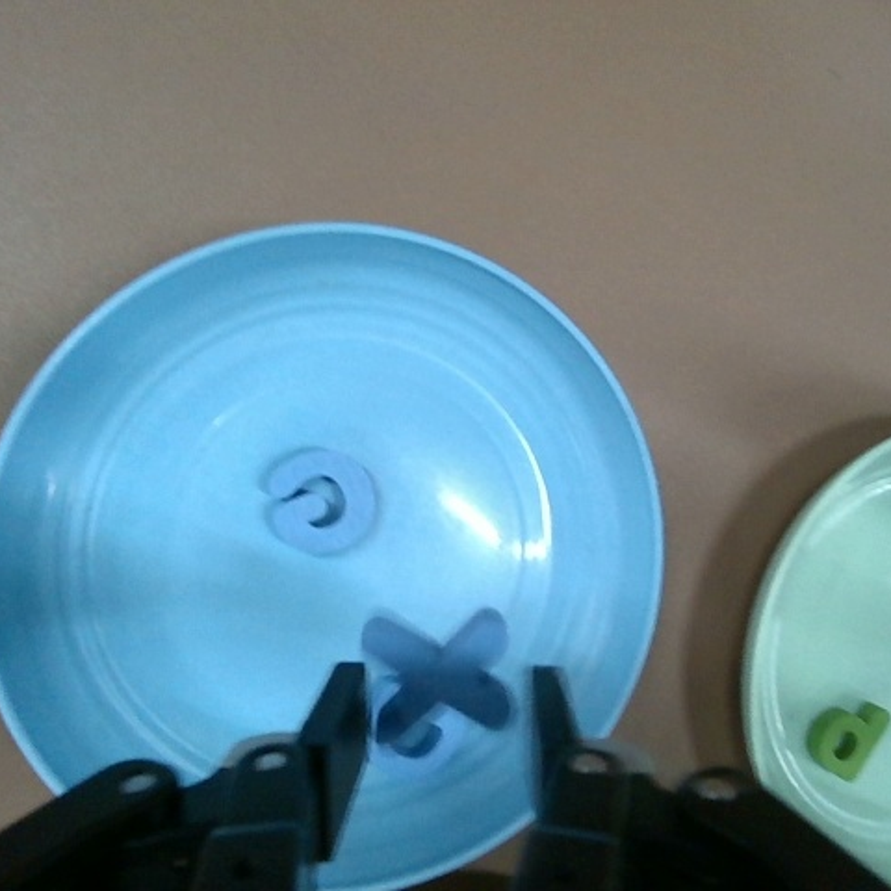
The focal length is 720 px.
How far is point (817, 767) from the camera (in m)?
0.28
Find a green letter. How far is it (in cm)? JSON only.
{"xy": [843, 737], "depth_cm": 28.3}
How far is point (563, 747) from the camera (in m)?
0.12
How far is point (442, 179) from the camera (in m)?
0.24
